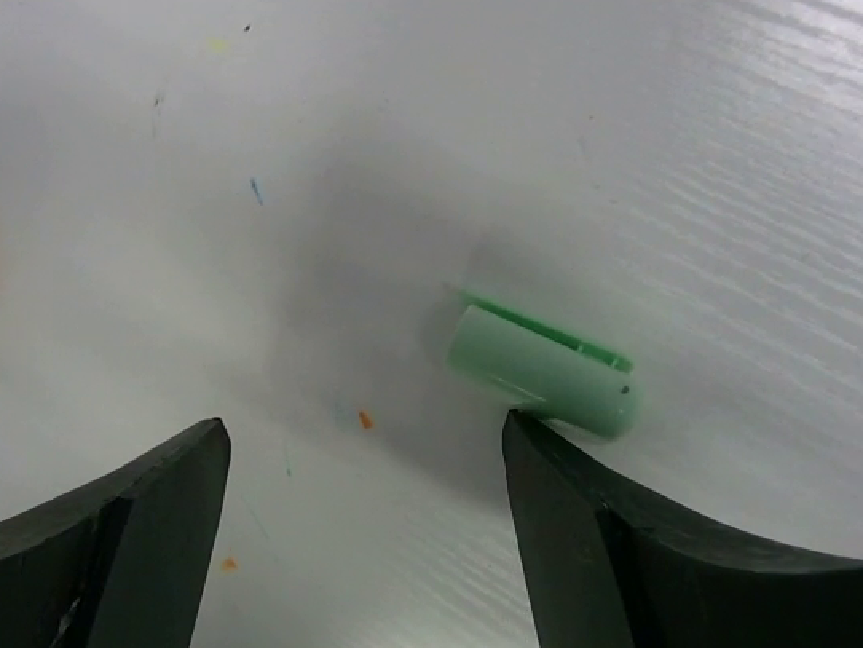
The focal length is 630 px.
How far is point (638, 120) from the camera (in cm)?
12.5
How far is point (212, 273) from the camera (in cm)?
17.0
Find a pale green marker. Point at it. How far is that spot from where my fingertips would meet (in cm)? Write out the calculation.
Where the fingertips would meet: at (365, 432), depth ≈ 14.9 cm
Pale green marker: at (555, 377), depth ≈ 14.0 cm
Ahead = object depth − fingertip depth = 14.0 − 14.9 = -0.9 cm
Right of the fingertips ≈ 4.3 cm
Down from the fingertips ≈ -1.3 cm
Total distance = √(ahead² + right² + down²) = √((-0.9)² + 4.3² + (-1.3)²) = 4.6 cm
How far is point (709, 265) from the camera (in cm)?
12.7
